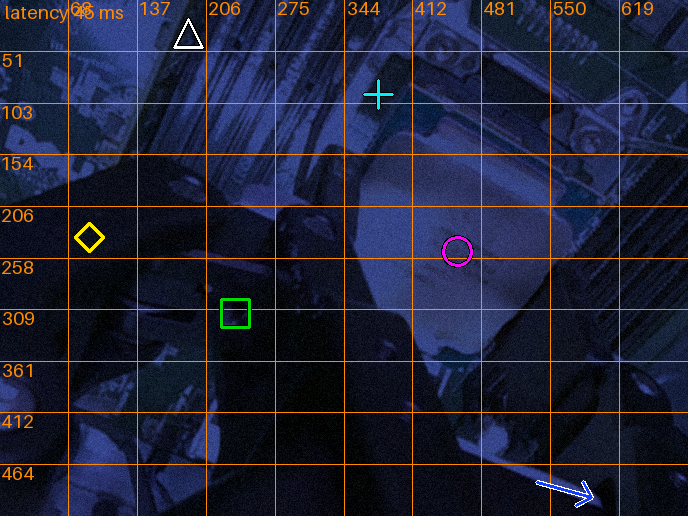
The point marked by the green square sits 4in from the camera.
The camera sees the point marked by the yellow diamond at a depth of 3in.
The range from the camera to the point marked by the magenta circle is 5in.
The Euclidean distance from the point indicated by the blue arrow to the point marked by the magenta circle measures 2in.
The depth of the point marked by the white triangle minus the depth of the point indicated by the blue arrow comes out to 3in.
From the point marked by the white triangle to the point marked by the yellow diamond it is 4in.
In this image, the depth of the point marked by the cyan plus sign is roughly 8in.
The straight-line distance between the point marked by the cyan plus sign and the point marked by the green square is 4in.
